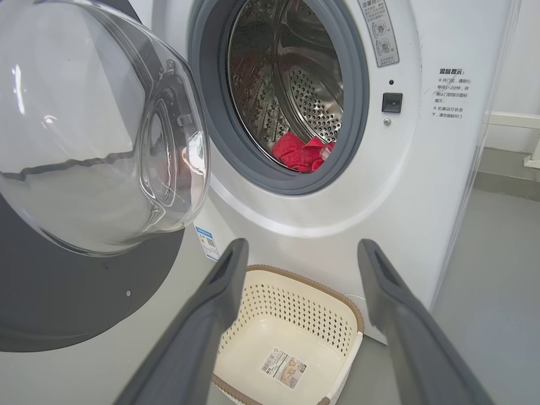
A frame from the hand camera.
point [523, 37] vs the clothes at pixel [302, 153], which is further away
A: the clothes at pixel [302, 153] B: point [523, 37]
B

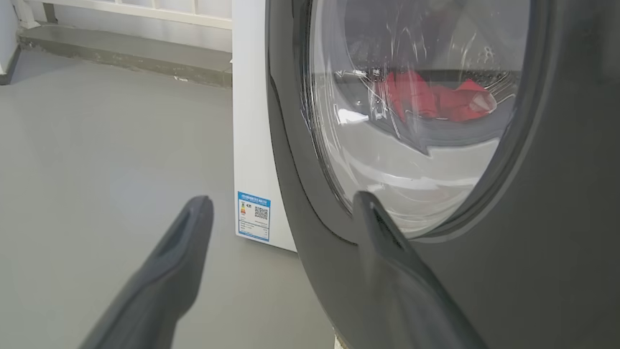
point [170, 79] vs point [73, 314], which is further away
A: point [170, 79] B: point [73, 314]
A

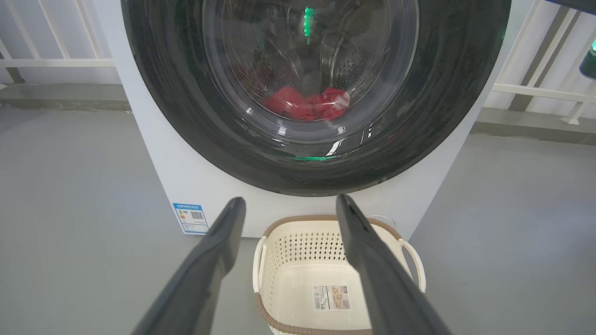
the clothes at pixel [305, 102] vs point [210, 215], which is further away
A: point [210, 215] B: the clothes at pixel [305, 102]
A

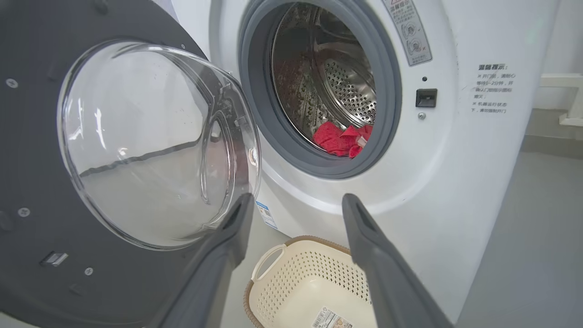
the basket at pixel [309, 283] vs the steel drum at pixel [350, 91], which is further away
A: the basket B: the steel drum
B

